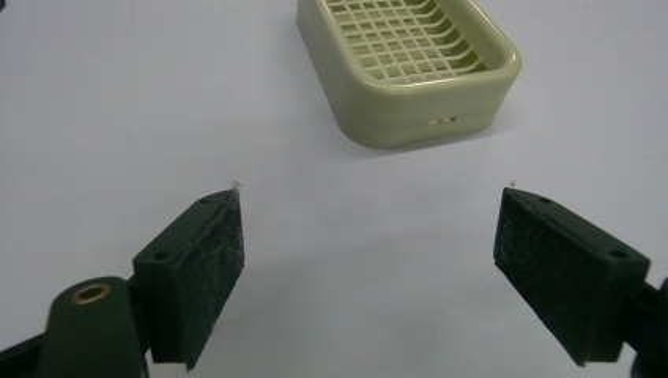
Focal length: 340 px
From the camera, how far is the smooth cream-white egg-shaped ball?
no smooth cream-white egg-shaped ball in view

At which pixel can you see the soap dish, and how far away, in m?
(410,66), 0.173 metres

